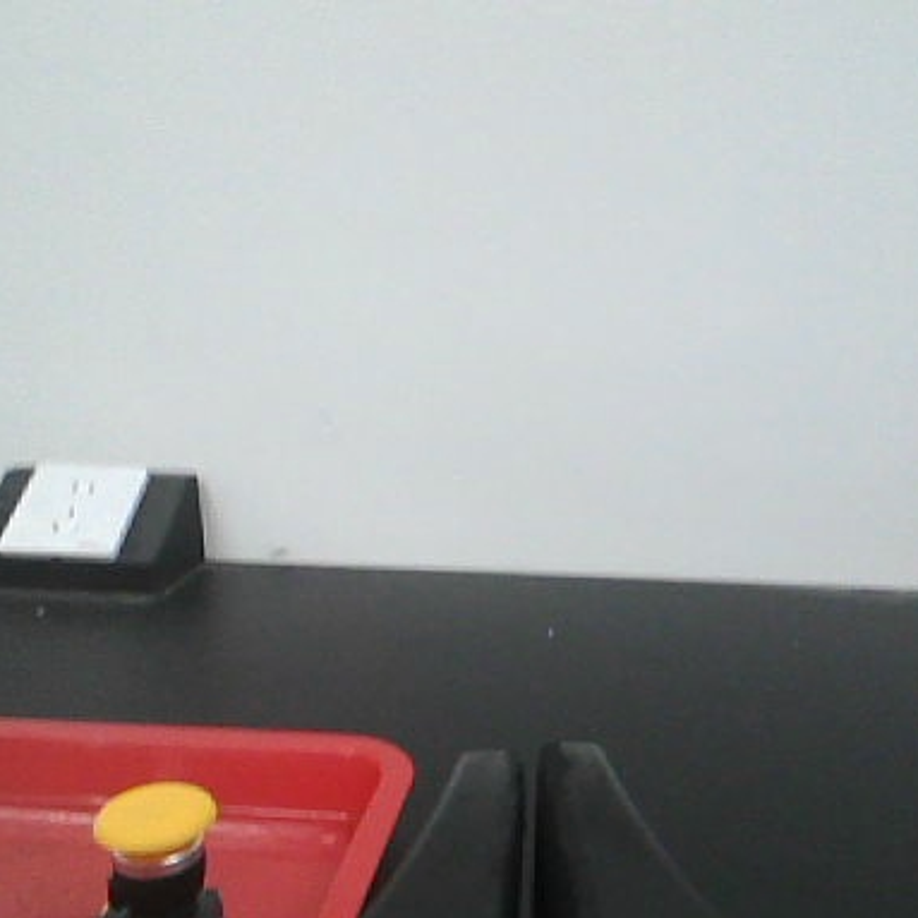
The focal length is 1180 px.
Ignore everything else; how wide is the yellow cap?
about 3.8 centimetres
what is distance of the yellow cap to the camera
about 39.0 centimetres
